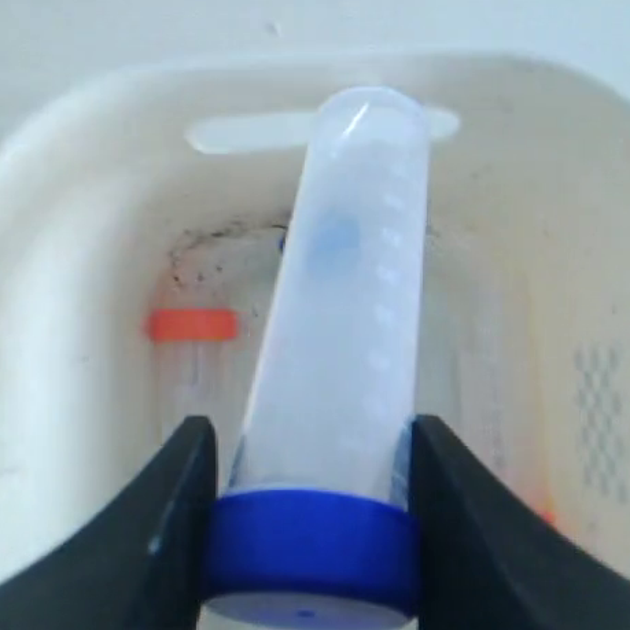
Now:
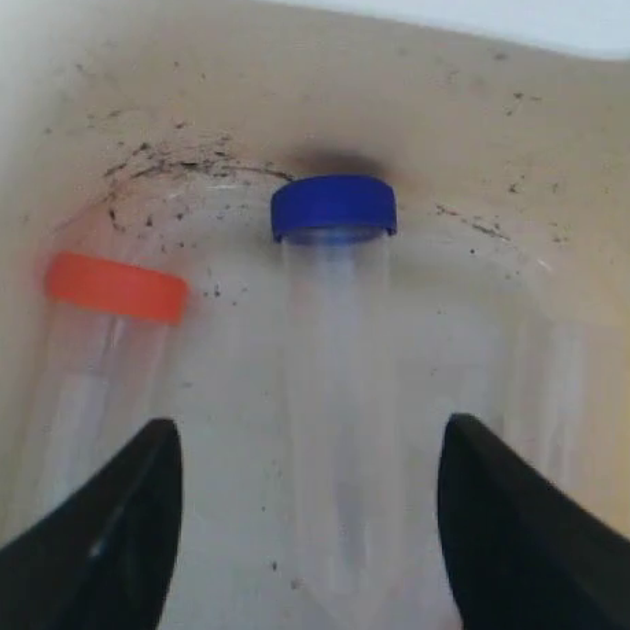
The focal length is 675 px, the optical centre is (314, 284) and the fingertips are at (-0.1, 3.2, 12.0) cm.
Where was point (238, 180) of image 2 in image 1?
[252, 236]
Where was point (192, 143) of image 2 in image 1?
[215, 222]
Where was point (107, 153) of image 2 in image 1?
[165, 243]
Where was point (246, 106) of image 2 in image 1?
[243, 197]
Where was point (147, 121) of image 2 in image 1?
[186, 219]
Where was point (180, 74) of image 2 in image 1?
[193, 196]
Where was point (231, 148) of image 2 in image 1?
[241, 219]
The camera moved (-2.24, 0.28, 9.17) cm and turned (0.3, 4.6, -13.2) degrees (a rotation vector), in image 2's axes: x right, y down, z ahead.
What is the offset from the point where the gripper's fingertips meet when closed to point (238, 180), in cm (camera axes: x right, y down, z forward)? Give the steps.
Match in image 1: (252, 236)
Lens distortion: small
Without the rotation = (252, 236) rotated by (-0.3, -4.6, 13.2) degrees = (210, 220)
Shift in y = 220 - 180 = 40 px
Pixels from centre = 220 - 284 = -64 px
Depth = (focal length * move down - pixels from centre * move ahead) / shift = (675 * 0.28 - (-64) * 9.17) / 40 = (189 - (-586.88)) / 40 = 775.88 / 40 = 19.4 cm
Right of the camera = (x - centre x) * depth / focal length = (238 - 314) * 19.4 / 675 = -2.2 cm
Down from the camera = (y - centre y) * depth / focal length = (180 - 284) * 19.4 / 675 = -3.0 cm
Offset = (right, down, depth) - fingertips = (-2.2, -3.0, 19.4) - (-0.1, 3.2, 12.0) = (-2.1, -6.2, 7.4) cm
Would closing now pinch that exact spot? no
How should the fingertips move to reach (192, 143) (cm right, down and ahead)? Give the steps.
Match in image 1: (215, 222)
Lens distortion: small
Without the rotation = (215, 222) rotated by (-0.3, -4.6, 13.2) degrees = (176, 197)
Shift in y = 197 - 143 = 54 px
Pixels from centre = 197 - 284 = -87 px
Depth = (focal length * move down - pixels from centre * move ahead) / shift = (675 * 0.28 - (-87) * 9.17) / 54 = (189 - (-797.79)) / 54 = 986.79 / 54 = 18.3 cm
Right of the camera = (x - centre x) * depth / focal length = (192 - 314) * 18.3 / 675 = -3.3 cm
Down from the camera = (y - centre y) * depth / focal length = (143 - 284) * 18.3 / 675 = -3.8 cm
Offset = (right, down, depth) - fingertips = (-3.3, -3.8, 18.3) - (-0.1, 3.2, 12.0) = (-3.2, -7.0, 6.3) cm
Would closing now pinch that exact spot? no
